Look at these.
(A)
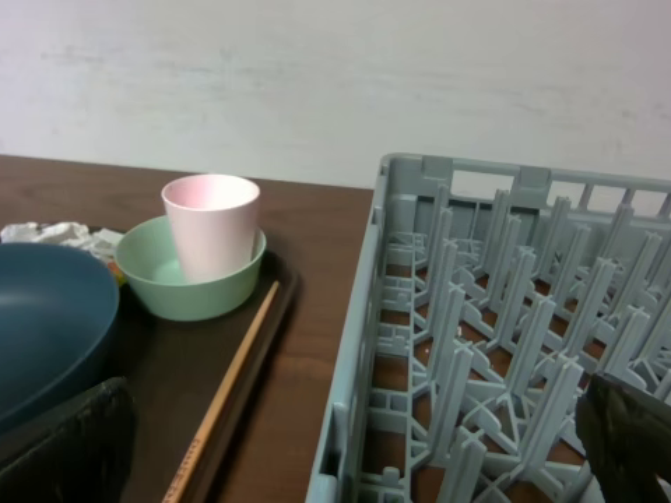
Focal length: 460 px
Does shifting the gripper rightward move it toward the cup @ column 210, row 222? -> no
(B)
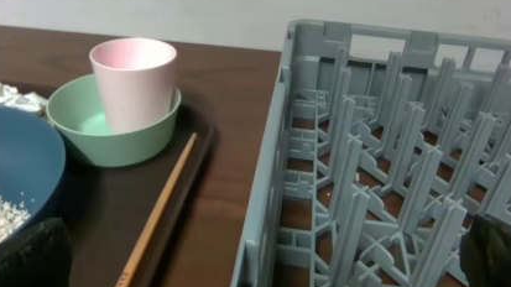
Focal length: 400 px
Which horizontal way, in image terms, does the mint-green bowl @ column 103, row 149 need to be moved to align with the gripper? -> right
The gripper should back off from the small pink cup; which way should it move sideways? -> right
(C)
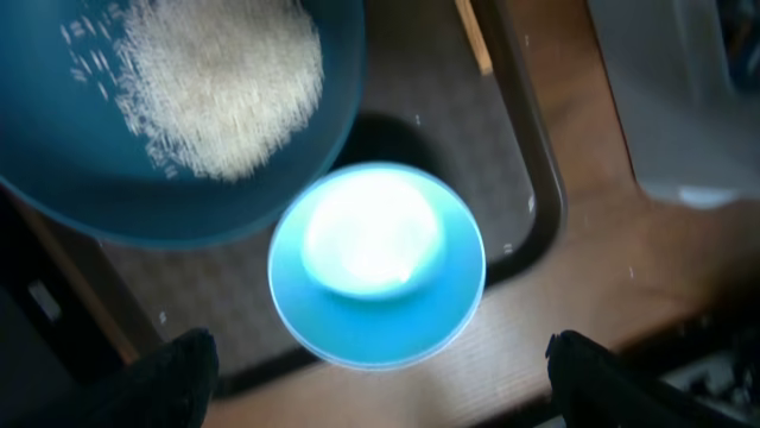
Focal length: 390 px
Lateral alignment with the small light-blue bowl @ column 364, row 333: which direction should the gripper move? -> left
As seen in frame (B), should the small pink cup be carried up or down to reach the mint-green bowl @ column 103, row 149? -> down
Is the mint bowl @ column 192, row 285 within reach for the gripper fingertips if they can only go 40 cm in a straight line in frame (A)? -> yes
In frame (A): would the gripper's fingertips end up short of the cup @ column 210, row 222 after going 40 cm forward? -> no
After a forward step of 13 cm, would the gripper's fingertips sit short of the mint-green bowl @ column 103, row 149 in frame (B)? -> yes
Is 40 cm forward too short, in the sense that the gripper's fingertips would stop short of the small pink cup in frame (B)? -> no
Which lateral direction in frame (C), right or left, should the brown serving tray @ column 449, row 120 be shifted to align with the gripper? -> left
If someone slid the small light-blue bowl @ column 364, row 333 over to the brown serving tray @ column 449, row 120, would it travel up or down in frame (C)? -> up
